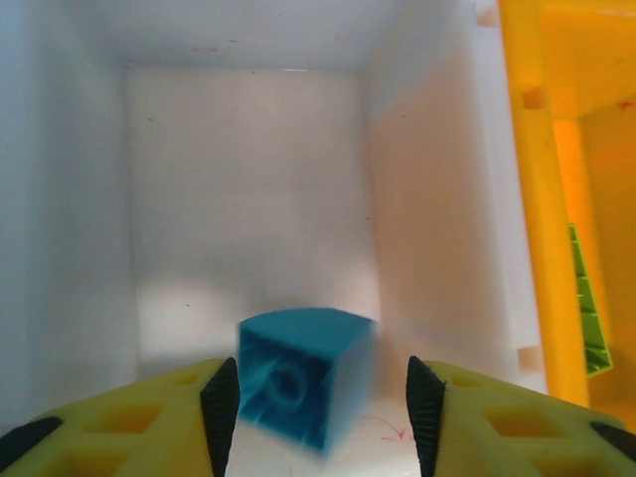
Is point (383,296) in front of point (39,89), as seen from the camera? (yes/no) no
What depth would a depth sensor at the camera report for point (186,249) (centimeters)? 15.2 centimetres
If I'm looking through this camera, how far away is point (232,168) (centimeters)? 15.8 centimetres
